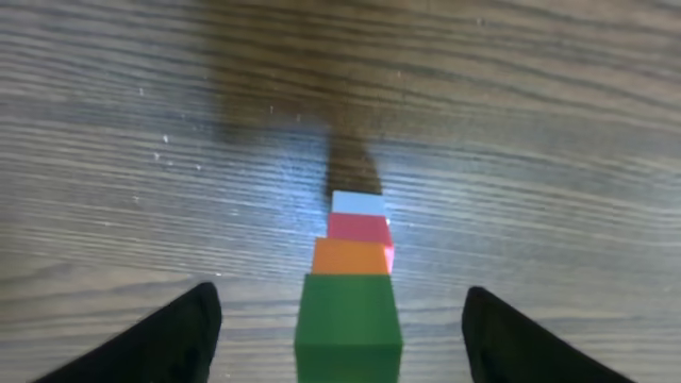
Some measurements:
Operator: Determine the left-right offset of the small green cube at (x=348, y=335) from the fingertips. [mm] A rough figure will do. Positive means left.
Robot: -2
